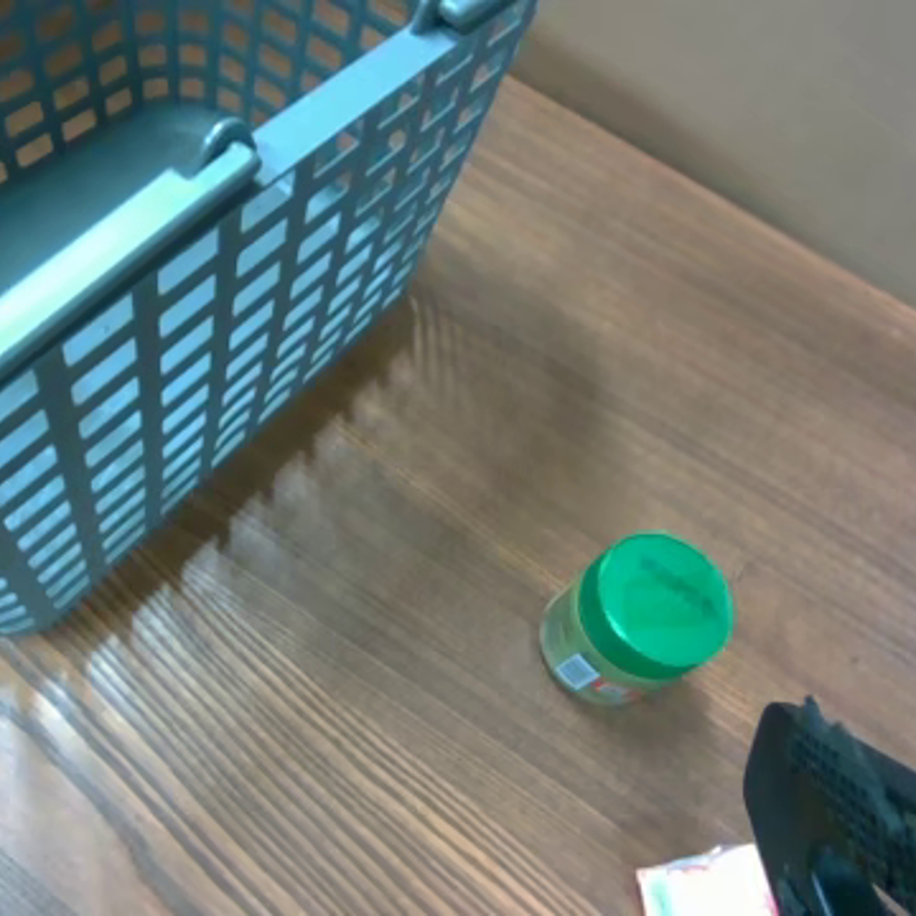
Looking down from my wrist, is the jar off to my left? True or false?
False
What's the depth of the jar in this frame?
374 mm
